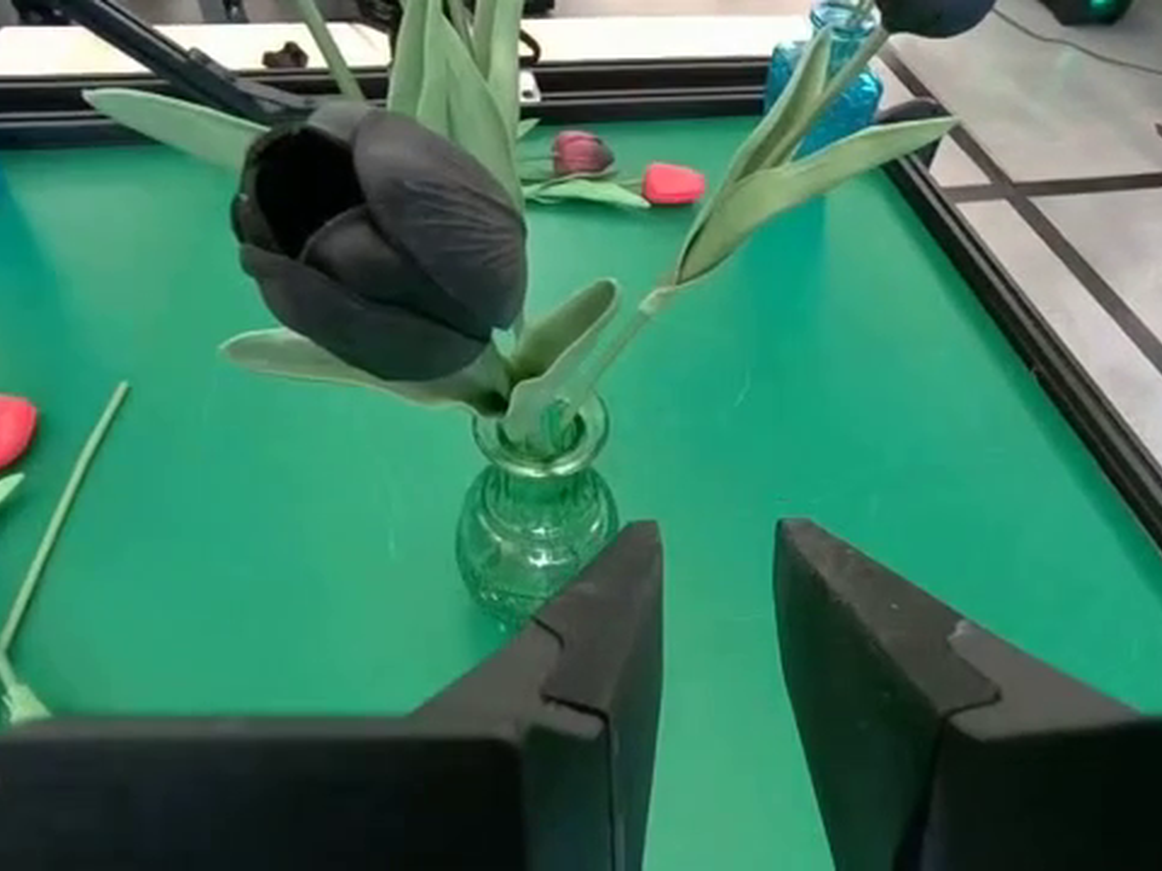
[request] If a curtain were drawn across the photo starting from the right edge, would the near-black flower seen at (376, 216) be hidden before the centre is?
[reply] no
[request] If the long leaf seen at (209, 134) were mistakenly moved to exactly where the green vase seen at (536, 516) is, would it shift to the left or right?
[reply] right
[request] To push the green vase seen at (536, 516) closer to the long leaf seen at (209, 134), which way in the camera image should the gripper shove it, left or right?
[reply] left
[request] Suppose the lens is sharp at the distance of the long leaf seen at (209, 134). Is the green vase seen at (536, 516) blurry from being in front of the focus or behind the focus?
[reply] behind the focus
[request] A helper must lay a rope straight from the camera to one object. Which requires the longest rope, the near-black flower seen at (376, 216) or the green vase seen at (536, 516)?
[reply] the green vase
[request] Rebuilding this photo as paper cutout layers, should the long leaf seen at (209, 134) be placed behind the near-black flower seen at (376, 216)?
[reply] yes
